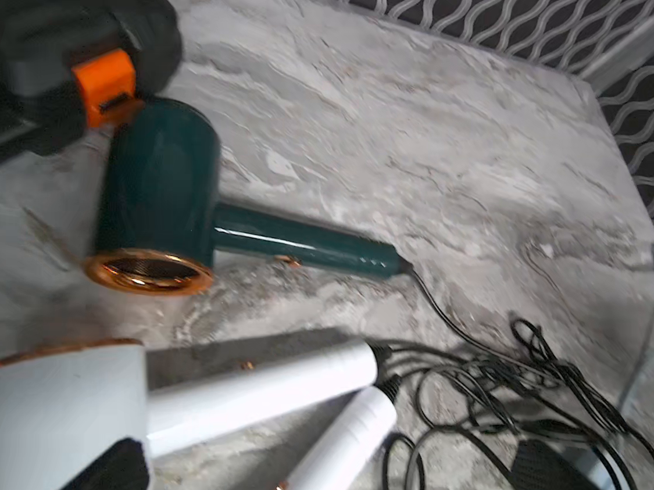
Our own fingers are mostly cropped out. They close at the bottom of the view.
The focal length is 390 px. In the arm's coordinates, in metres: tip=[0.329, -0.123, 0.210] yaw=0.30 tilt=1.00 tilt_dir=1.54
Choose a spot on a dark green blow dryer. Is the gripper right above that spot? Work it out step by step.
Dark green blow dryer: at (156, 197)
Going straight down, the gripper lands at: (198, 452)
Error right in the image ≈ -0.054 m
Error up in the image ≈ 0.128 m
Image right, in the arm's axes = (cos(yaw), sin(yaw)) = (cos(0.30), sin(0.30)) = (0.955, 0.296)
Image up, in the arm's axes = (-sin(yaw), cos(yaw)) = (-0.296, 0.955)
Move = error right · image right + error up · image up = -0.054 · (0.955, 0.296) + 0.128 · (-0.296, 0.955) = (-0.089, 0.106) m
Target = tip + move = (0.329, -0.123) + (-0.089, 0.106) = (0.240, -0.017) m
Distance to move = √((-0.089)² + 0.106²) = 0.138 m
Lined up (within 0.02 m)? 0.138 ≥ 0.02, so no
